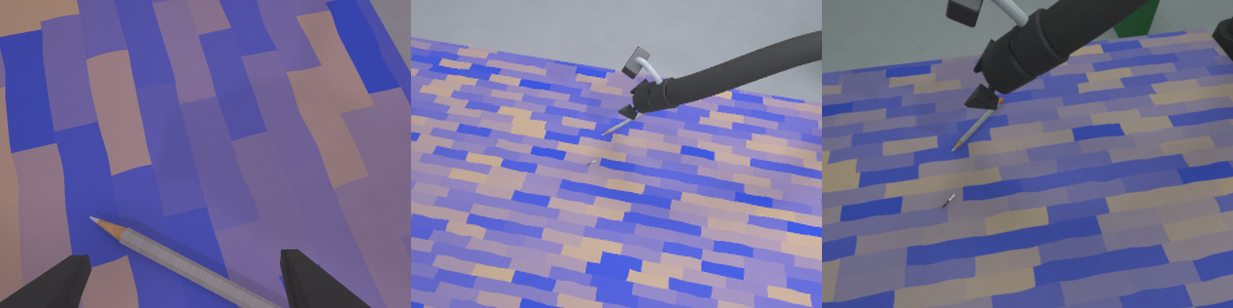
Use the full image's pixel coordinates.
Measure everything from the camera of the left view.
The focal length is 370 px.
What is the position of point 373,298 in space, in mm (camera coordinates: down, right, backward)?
(82, 95, -203)

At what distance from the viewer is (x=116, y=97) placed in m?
0.25

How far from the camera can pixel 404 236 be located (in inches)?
8.56

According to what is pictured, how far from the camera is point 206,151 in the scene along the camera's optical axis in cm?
23.6

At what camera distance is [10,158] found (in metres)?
0.23

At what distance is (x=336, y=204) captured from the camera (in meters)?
0.22

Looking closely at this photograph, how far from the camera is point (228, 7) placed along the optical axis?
11.08 inches

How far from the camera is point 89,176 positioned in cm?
22.7

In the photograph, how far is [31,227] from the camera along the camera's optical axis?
215 mm

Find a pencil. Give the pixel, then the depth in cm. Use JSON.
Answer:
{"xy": [200, 275], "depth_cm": 19.8}

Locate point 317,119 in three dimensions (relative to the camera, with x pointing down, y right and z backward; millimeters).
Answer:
(-23, 76, -246)
